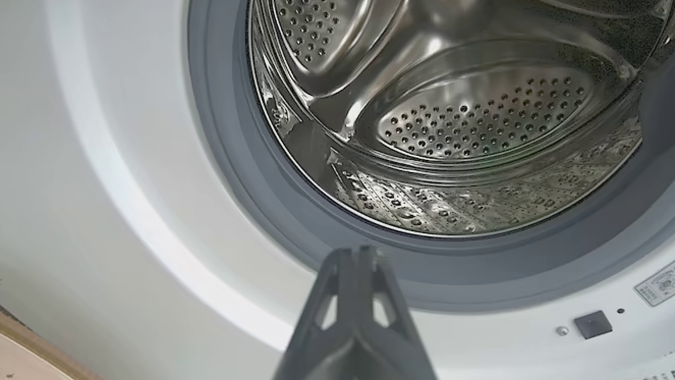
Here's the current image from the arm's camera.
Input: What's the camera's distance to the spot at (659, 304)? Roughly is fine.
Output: About 35 cm
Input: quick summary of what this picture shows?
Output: A grey gripper in front of a white front-loading washing machine, with its grey-rimmed opening showing a shiny metal drum.
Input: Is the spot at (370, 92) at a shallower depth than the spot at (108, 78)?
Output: No
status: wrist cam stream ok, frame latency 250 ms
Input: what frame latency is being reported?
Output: 250 ms
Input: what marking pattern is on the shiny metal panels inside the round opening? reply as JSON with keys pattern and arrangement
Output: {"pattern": "small round holes", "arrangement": "rows"}
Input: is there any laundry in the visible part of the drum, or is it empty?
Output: The visible part of the drum is empty.
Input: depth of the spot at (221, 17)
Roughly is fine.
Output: About 32 cm
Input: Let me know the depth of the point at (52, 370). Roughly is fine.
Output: About 38 cm
